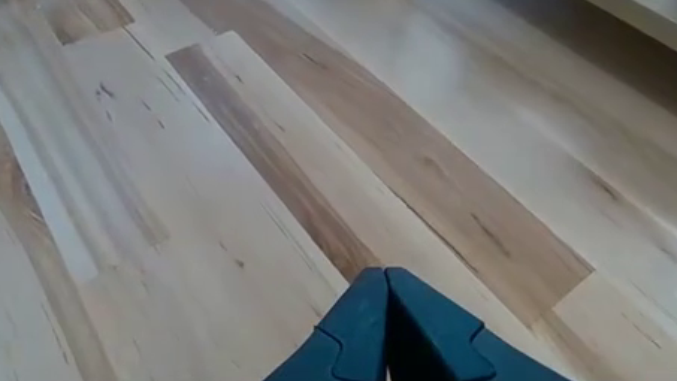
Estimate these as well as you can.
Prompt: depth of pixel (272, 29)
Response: approximately 29.4 centimetres

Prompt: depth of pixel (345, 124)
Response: approximately 24.7 centimetres

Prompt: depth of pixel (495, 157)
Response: approximately 23.6 centimetres

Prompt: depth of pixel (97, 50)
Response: approximately 27.7 centimetres

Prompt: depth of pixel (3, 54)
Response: approximately 27.1 centimetres

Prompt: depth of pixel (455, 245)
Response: approximately 20.5 centimetres

